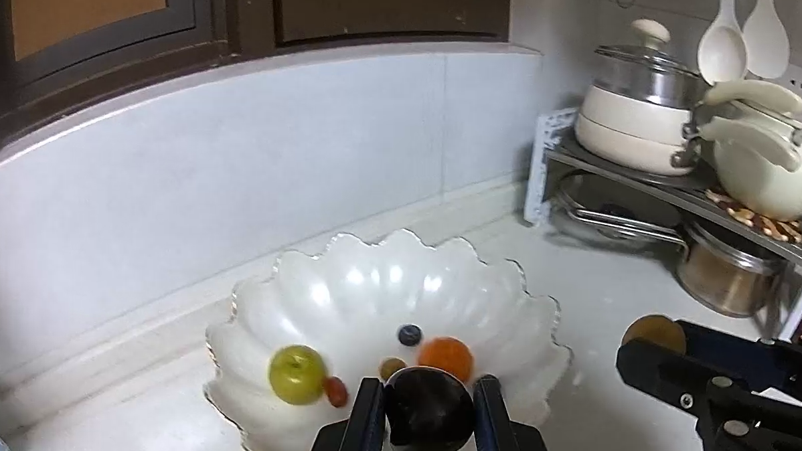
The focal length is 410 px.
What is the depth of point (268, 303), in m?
0.360
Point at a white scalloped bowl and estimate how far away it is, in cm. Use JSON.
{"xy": [345, 300], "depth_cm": 40.5}
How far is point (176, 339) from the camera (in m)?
0.357
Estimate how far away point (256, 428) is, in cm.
26.2
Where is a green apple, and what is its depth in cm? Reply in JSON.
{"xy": [297, 367], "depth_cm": 29.8}
